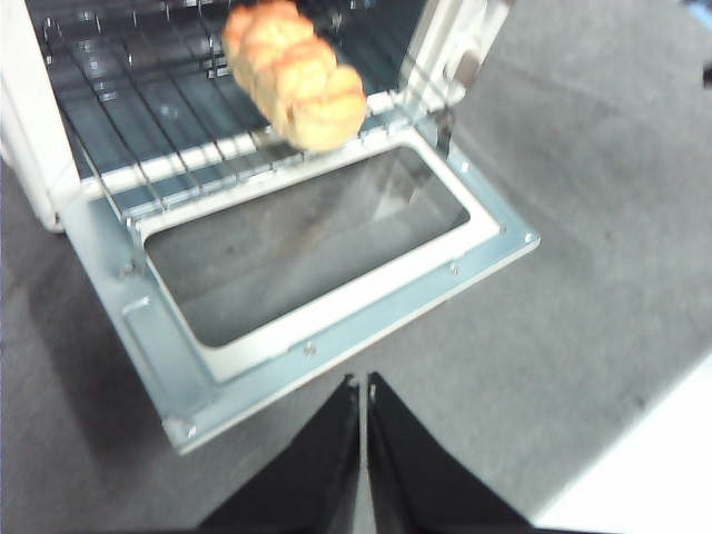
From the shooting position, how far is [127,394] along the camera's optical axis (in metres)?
0.295

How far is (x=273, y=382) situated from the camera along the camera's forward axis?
0.911 feet

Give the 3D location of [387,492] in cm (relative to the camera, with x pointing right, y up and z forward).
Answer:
(0.4, -3.6, 8.1)

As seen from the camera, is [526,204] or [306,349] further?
[526,204]

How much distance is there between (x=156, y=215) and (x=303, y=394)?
0.477ft

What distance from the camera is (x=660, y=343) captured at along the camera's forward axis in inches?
16.68

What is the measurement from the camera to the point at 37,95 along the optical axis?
0.763 feet

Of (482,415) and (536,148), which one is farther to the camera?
(536,148)

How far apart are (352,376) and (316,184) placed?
166 mm

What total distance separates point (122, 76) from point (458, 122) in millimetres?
303

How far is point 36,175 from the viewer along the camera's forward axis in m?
0.269

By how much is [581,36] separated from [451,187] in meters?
0.384

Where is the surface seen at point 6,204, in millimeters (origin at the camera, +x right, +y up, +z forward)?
(-238, 42, 337)

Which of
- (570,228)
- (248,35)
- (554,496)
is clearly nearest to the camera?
(248,35)

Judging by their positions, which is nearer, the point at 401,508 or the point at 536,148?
the point at 401,508

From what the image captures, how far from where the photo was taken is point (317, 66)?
30.6cm

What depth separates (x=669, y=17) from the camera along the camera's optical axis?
30.45 inches

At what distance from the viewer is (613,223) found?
49.0 cm

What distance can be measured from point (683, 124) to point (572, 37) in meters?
0.177

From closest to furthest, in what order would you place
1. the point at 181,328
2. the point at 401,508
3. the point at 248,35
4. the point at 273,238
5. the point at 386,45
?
the point at 401,508
the point at 181,328
the point at 248,35
the point at 273,238
the point at 386,45

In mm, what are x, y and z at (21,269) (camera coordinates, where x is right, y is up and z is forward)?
(-214, -1, 317)

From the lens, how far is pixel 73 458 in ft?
0.890

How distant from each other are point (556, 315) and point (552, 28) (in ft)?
1.423
